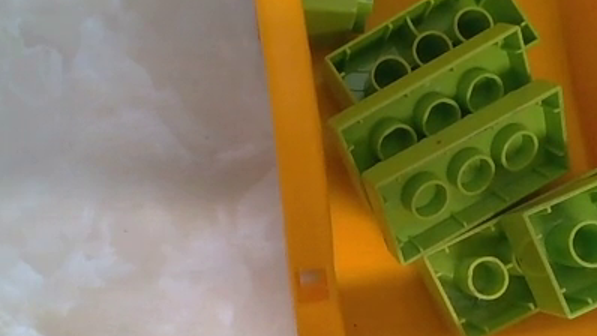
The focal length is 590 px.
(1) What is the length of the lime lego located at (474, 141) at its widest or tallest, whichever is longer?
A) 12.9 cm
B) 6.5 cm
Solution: B
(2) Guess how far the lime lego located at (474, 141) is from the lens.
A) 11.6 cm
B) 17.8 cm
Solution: B
